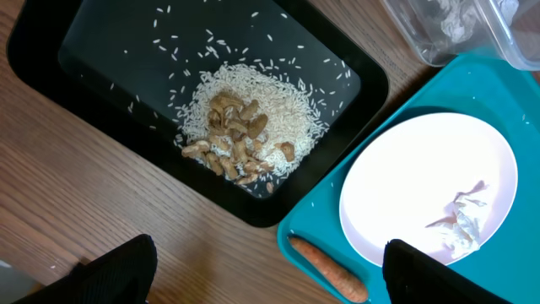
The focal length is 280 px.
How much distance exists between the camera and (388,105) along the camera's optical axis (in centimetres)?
27.5

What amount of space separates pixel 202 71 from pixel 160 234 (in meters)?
0.192

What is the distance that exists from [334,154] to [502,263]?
0.896 feet

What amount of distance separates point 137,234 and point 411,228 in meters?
0.317

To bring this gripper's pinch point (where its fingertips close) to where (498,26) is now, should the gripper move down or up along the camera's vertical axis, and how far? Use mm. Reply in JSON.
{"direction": "up", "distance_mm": 107}

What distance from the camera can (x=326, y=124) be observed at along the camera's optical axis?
27.9 centimetres

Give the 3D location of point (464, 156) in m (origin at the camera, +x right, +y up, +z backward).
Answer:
(0.206, -0.004, -0.289)

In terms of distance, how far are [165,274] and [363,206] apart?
25.2 cm

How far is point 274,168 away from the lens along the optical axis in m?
0.292

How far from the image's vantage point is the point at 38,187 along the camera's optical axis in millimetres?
294

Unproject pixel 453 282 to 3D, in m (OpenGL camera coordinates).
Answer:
(0.043, -0.030, -0.064)

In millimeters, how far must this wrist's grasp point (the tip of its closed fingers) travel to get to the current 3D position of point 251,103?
185

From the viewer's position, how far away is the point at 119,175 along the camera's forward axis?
0.959 ft

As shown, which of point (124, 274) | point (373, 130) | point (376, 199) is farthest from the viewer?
point (376, 199)

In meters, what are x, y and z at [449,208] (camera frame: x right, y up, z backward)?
(0.198, -0.062, -0.301)

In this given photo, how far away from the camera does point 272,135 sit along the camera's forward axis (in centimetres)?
26.8

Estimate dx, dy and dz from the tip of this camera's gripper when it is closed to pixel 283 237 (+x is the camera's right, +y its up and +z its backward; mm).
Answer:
(16, -62, -215)

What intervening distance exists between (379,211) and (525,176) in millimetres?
168

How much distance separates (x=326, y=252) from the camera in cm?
33.1

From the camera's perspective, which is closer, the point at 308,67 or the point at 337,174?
the point at 308,67

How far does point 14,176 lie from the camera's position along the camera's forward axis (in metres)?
0.290

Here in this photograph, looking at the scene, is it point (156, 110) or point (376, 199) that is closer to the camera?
point (156, 110)

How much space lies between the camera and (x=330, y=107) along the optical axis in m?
0.274

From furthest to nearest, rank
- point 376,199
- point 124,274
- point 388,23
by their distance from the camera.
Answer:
1. point 376,199
2. point 388,23
3. point 124,274

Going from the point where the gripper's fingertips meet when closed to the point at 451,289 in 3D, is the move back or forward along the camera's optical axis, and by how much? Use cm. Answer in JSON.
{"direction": "back", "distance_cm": 3.3}

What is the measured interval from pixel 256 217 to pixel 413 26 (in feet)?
0.769
